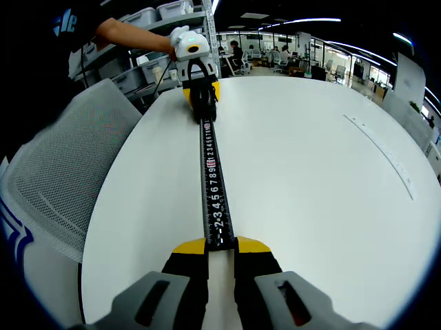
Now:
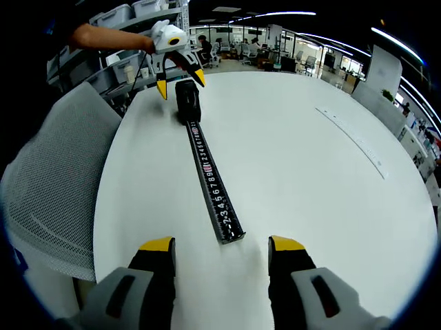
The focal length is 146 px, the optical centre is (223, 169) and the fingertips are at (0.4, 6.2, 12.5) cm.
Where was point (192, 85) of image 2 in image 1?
[207, 82]
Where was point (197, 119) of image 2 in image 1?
[211, 117]
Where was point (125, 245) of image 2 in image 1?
[122, 236]
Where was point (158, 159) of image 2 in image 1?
[166, 156]
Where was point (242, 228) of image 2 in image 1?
[233, 235]
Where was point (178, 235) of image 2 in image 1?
[169, 234]
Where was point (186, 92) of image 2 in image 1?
[201, 89]
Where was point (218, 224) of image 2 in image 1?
[207, 225]
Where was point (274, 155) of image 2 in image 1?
[292, 160]
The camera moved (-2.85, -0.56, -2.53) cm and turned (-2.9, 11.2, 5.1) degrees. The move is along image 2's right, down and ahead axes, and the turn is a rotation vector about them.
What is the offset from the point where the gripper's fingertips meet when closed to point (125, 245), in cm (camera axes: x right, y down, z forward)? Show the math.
Match in image 1: (122, 236)
Lens distortion: too large to triangulate
Estimated depth ≈ 13.6 cm
Right of the camera ≈ -12.3 cm
Down from the camera ≈ 9.6 cm
From the fingertips = (right, down, depth) - fingertips = (-12.3, 9.6, 13.6) - (0.4, 6.2, 12.5) = (-12.7, 3.4, 1.1) cm
Between the fingers? no
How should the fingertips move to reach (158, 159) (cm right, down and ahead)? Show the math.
Match in image 1: (166, 156)
Lens distortion: small
Corrected for the turn = (166, 156) rotated by (2.9, -11.2, -5.1) degrees = (128, 154)
Parallax in x = 128 - 158 = -30 px
Pixels from centre = 128 - 223 = -95 px
Depth = (focal length * move right - pixels from centre * move ahead) / parallax = (146 * (-2.85) - (-95) * (-2.53)) / (-30) = (-416.1 - 240.35) / (-30) = -656.45 / (-30) = 21.9 cm
Right of the camera ≈ -10.4 cm
Down from the camera ≈ -1.6 cm
From the fingertips = (right, down, depth) - fingertips = (-10.4, -1.6, 21.9) - (0.4, 6.2, 12.5) = (-10.8, -7.8, 9.4) cm
Between the fingers? no
